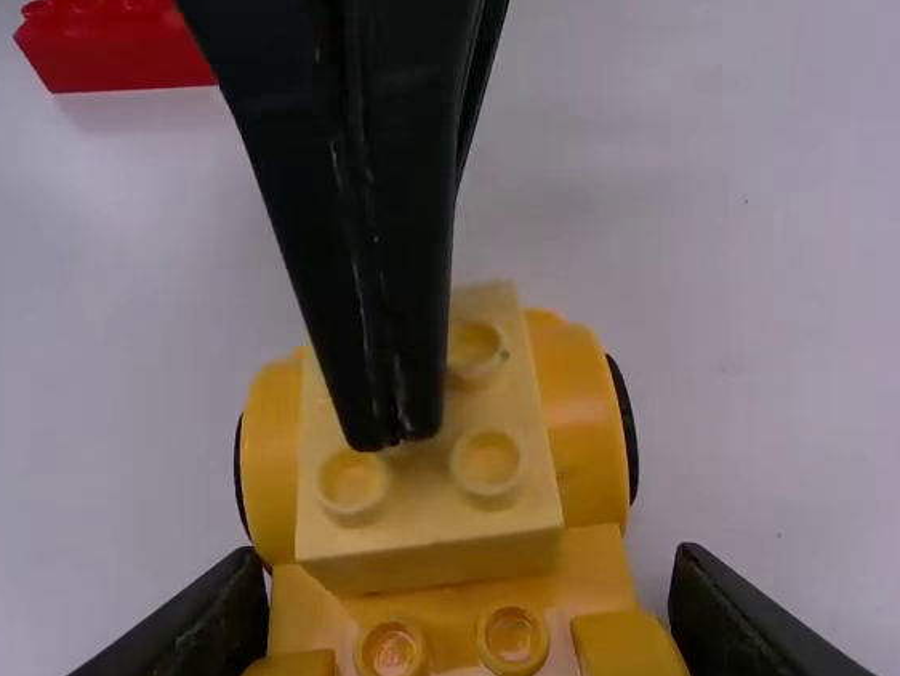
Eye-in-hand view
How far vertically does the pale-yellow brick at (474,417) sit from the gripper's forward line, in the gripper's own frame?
up by 3.1cm
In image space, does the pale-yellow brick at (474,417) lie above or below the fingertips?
above
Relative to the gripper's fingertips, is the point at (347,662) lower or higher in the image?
lower
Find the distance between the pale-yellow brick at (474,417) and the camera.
~7.9cm
